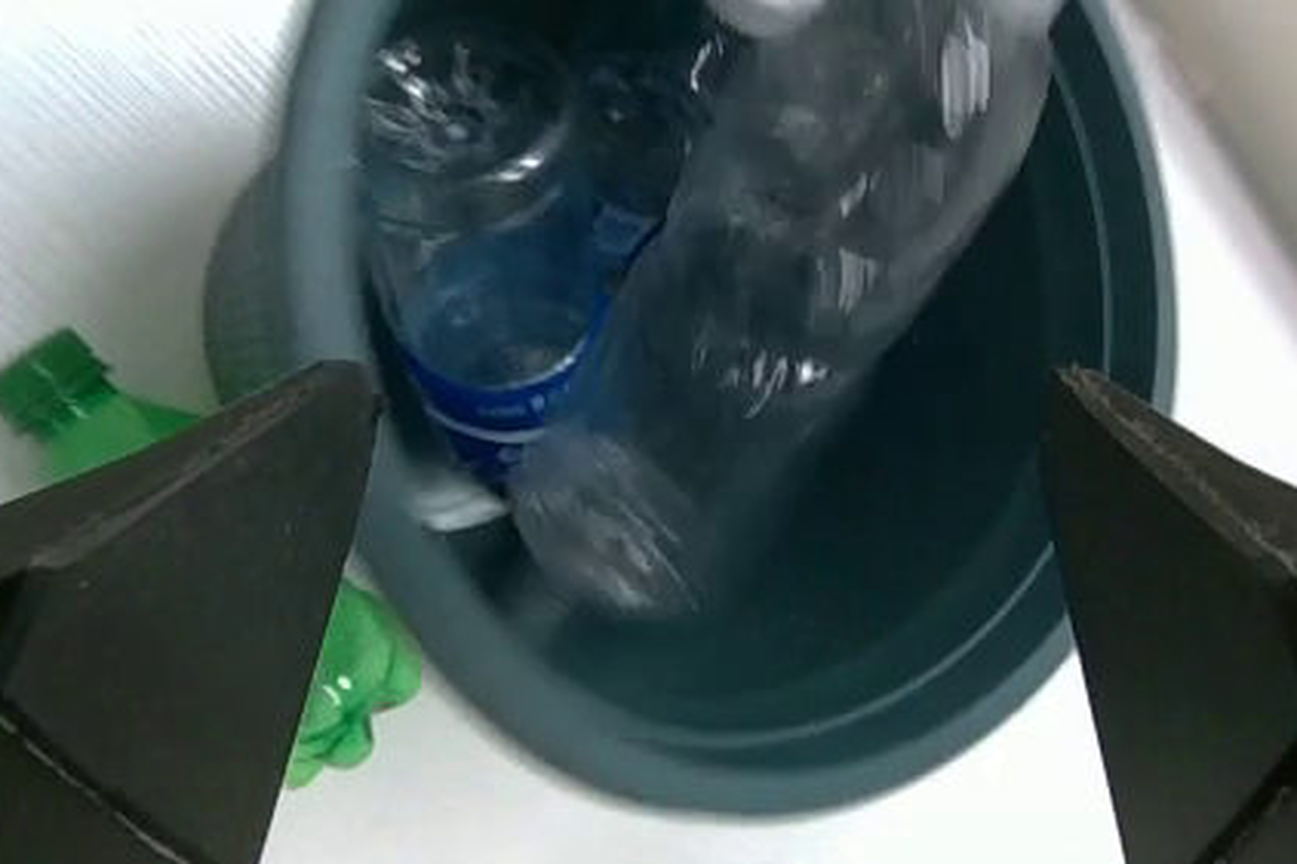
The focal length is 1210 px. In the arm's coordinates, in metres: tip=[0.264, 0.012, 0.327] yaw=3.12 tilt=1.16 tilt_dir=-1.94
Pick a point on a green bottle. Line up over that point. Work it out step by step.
Green bottle: pixel (59, 398)
Where the gripper would land: (156, 422)
Gap right in the image ≈ -0.034 m
Gap up in the image ≈ 0.006 m
Image right, in the arm's axes = (cos(yaw), sin(yaw)) = (cos(3.12), sin(3.12)) = (-1.000, 0.022)
Image up, in the arm's axes = (-sin(yaw), cos(yaw)) = (-0.022, -1.000)
Move = gap right × image right + gap up × image up = -0.034 × (-1.000, 0.022) + 0.006 × (-0.022, -1.000) = (0.034, -0.007) m
Target = tip + move = (0.264, 0.012) + (0.034, -0.007) = (0.298, 0.005) m
Length of the move = √(0.034² + (-0.007)²) = 0.035 m
Lined up before moving (within 0.02 m)? 0.035 ≥ 0.02, so no
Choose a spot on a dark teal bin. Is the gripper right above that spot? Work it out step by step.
Dark teal bin: pixel (898, 622)
Where the gripper would land: (156, 422)
Gap right in the image ≈ 0.136 m
Gap up in the image ≈ -0.051 m
Image right, in the arm's axes = (cos(yaw), sin(yaw)) = (cos(3.12), sin(3.12)) = (-1.000, 0.022)
Image up, in the arm's axes = (-sin(yaw), cos(yaw)) = (-0.022, -1.000)
Move = gap right × image right + gap up × image up = 0.136 × (-1.000, 0.022) + (-0.051) × (-0.022, -1.000) = (-0.135, 0.054) m
Target = tip + move = (0.264, 0.012) + (-0.135, 0.054) = (0.129, 0.066) m
Length of the move = √((-0.135)² + 0.054²) = 0.145 m
Lined up (within 0.02 m)? 0.145 ≥ 0.02, so no
